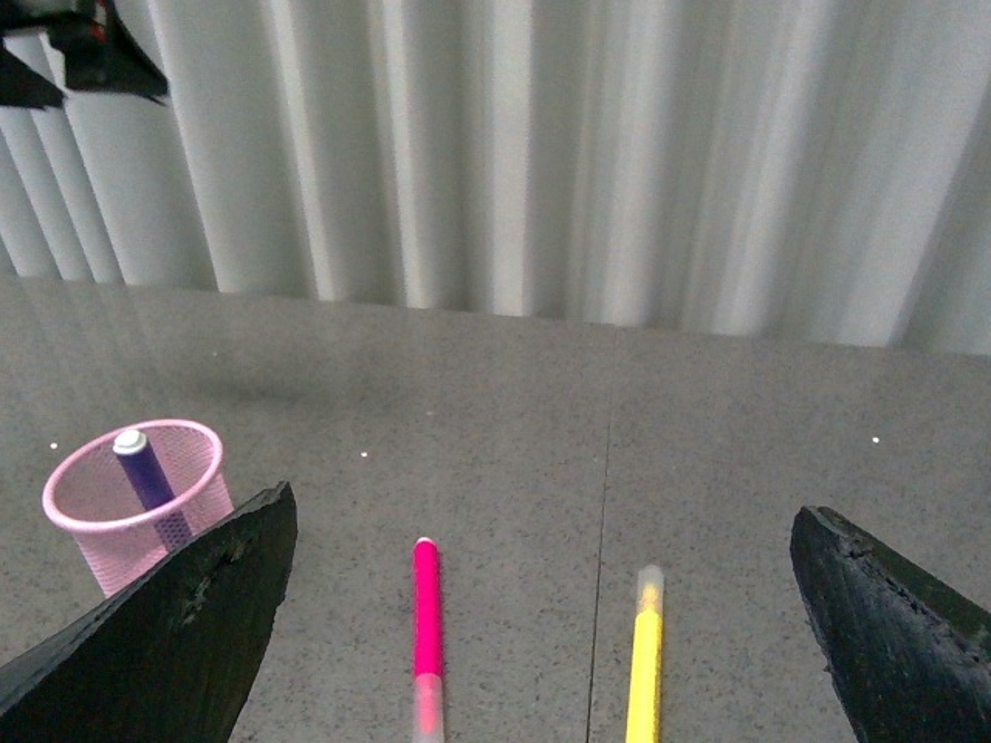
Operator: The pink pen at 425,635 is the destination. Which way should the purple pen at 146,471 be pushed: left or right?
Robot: right
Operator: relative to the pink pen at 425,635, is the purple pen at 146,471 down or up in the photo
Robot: up
